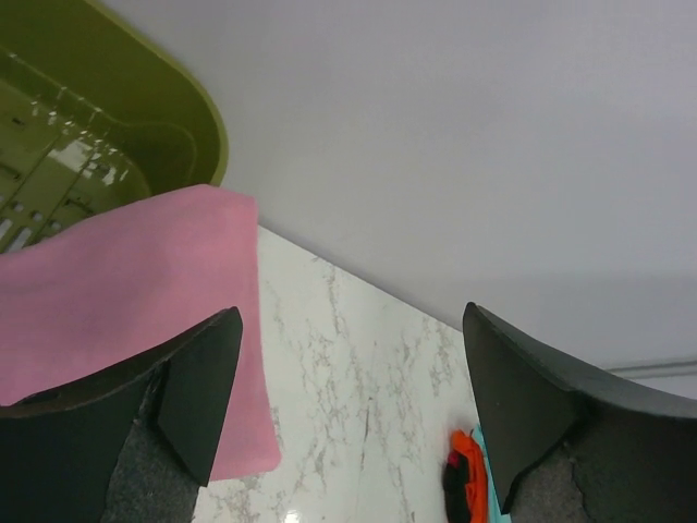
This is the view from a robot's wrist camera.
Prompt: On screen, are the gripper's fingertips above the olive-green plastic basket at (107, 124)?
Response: no

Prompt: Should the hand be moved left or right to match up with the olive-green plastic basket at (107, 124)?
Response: left

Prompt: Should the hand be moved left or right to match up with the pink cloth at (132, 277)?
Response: left

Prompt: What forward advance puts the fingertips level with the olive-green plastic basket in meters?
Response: 0.294 m

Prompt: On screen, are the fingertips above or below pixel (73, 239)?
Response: below

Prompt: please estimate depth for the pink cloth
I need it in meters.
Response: 0.255 m

